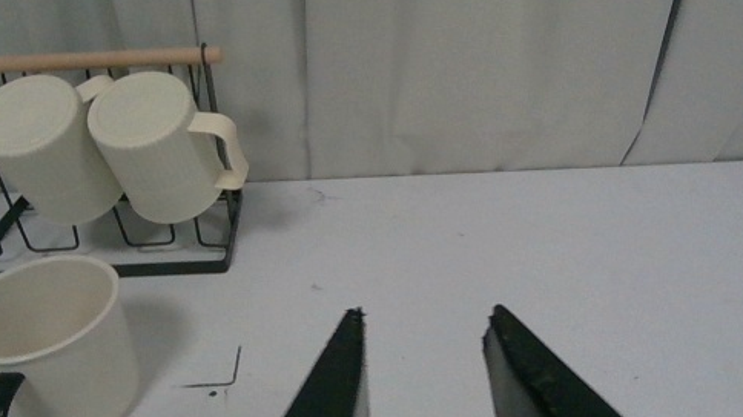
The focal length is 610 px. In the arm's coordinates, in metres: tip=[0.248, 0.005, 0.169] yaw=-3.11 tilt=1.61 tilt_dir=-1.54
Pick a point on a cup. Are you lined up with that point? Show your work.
Cup: at (43, 331)
Going straight down, the gripper lands: below the picture
Gap right in the picture ≈ -0.224 m
Gap up in the picture ≈ 0.242 m
Picture right, in the arm's axes = (cos(yaw), sin(yaw)) = (cos(-3.11), sin(-3.11)) = (-1.000, -0.032)
Picture up, in the arm's axes = (-sin(yaw), cos(yaw)) = (0.032, -1.000)
Move = gap right × picture right + gap up × picture up = -0.224 × (-1.000, -0.032) + 0.242 × (0.032, -1.000) = (0.232, -0.235) m
Target = tip + move = (0.248, 0.005) + (0.232, -0.235) = (0.480, -0.230) m
Length of the move = √(0.232² + (-0.235)²) = 0.330 m
Lined up (within 0.02 m)? 0.330 ≥ 0.02, so no
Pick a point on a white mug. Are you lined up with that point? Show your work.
White mug: at (29, 124)
Going straight down, the gripper lands: below the picture
Gap right in the picture ≈ -0.237 m
Gap up in the picture ≈ 0.319 m
Picture right, in the arm's axes = (cos(yaw), sin(yaw)) = (cos(-3.11), sin(-3.11)) = (-1.000, -0.032)
Picture up, in the arm's axes = (-sin(yaw), cos(yaw)) = (0.032, -1.000)
Move = gap right × picture right + gap up × picture up = -0.237 × (-1.000, -0.032) + 0.319 × (0.032, -1.000) = (0.247, -0.311) m
Target = tip + move = (0.248, 0.005) + (0.247, -0.311) = (0.495, -0.306) m
Length of the move = √(0.247² + (-0.311)²) = 0.397 m
Lined up (within 0.02 m)? 0.397 ≥ 0.02, so no
